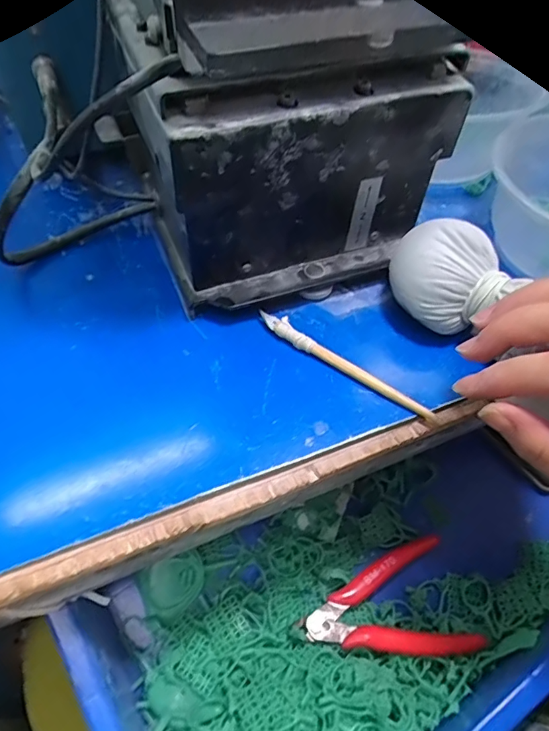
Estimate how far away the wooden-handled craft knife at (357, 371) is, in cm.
28.0
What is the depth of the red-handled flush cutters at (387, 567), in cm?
33.8
